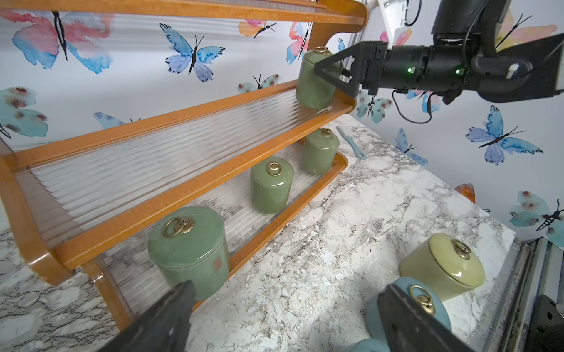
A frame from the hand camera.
A gripper closing on the sage green canister seen at (x=322, y=143) needs an opening of about 7.1 centimeters.
The sage green canister seen at (x=322, y=143) is at a depth of 41.5 centimeters.
